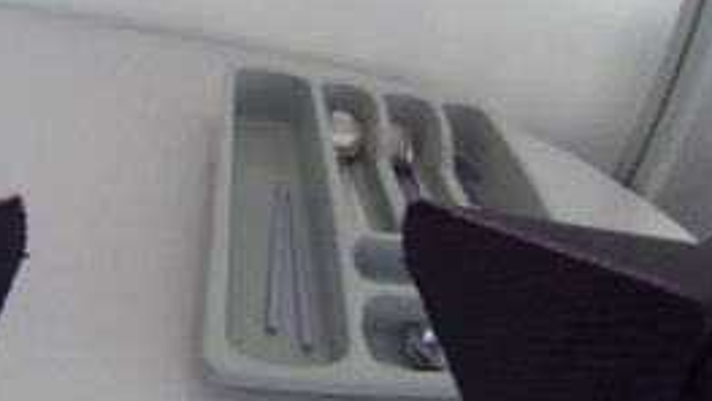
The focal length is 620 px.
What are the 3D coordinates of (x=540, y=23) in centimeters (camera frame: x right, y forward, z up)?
(27.6, 84.9, 24.2)

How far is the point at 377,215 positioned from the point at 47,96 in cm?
33.3

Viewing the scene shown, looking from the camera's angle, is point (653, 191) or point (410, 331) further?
point (653, 191)

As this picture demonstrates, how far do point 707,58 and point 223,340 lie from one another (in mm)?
620

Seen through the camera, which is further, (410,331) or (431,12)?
(431,12)

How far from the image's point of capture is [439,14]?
0.813m

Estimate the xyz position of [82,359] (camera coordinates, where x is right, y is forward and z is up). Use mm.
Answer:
(-148, 320, -97)

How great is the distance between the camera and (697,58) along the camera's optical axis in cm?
64.4

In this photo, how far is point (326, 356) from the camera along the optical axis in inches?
14.77

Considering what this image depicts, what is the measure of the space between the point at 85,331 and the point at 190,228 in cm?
13.2

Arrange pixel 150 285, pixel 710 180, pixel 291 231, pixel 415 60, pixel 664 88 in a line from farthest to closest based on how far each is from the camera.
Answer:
pixel 710 180 > pixel 415 60 > pixel 664 88 > pixel 291 231 > pixel 150 285

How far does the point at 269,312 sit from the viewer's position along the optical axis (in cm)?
39.5

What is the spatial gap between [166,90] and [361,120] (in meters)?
0.206

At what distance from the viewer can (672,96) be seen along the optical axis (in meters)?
0.684

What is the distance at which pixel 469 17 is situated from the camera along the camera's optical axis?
824mm

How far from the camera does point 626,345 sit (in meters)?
0.062

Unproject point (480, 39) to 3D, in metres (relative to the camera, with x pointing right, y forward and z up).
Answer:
(0.182, 0.846, 0.220)

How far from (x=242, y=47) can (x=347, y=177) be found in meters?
0.312

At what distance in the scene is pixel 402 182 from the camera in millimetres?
579

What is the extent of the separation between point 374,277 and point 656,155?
46.6cm

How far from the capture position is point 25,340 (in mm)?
314

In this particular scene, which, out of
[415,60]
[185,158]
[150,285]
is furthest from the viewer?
[415,60]

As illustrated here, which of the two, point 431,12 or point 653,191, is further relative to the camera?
point 431,12
